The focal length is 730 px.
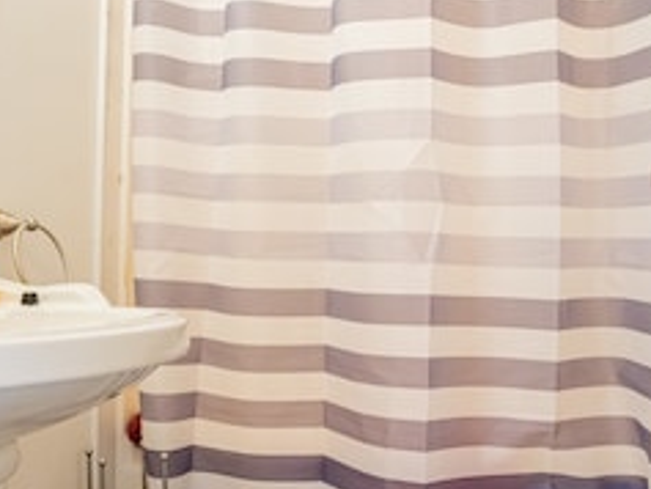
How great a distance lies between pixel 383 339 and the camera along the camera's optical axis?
1.45 m

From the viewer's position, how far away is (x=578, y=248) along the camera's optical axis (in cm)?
146

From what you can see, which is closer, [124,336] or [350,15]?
[124,336]

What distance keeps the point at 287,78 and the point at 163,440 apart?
2.69ft

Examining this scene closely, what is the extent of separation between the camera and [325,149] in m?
1.56

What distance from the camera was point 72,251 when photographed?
154cm

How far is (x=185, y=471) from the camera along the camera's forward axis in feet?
5.17

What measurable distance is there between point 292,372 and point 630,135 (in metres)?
0.82

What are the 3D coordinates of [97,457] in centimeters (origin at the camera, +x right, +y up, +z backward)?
(-51, -48, -160)

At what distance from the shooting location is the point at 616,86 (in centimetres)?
146

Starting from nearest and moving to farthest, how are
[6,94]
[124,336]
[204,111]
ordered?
[124,336] → [6,94] → [204,111]

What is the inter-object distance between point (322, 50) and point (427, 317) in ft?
1.97

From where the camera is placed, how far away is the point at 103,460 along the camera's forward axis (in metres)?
1.62

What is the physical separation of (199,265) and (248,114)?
0.34 m

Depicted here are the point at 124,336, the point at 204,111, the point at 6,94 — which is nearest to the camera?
the point at 124,336

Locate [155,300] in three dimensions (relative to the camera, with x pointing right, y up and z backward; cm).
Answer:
(-37, -12, -156)

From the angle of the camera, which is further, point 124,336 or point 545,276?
point 545,276

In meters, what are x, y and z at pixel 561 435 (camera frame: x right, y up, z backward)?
(0.46, -0.38, -1.45)

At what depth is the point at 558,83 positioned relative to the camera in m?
1.44

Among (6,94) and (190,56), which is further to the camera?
(190,56)

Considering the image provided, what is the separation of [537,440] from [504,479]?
0.10 metres

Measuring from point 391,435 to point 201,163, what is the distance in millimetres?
697

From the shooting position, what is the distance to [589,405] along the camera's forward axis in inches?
57.3
